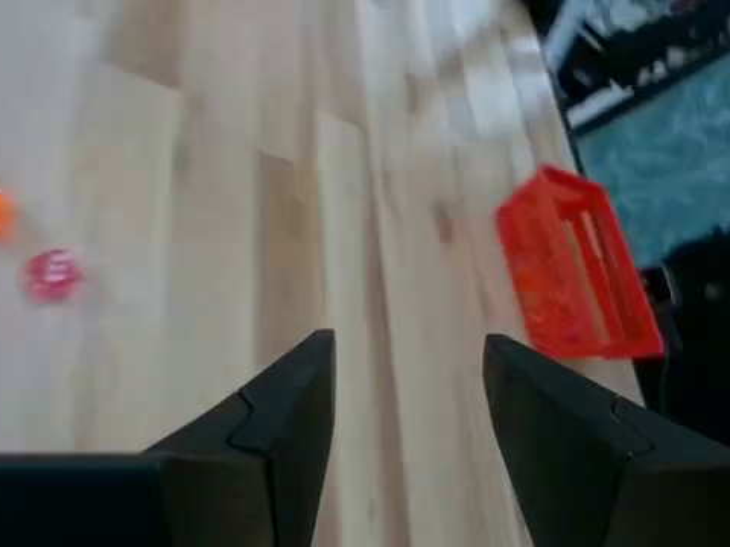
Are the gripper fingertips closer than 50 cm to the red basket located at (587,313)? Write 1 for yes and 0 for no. 1
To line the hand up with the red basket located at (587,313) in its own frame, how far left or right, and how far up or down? right by 13.9 cm and down by 8.3 cm
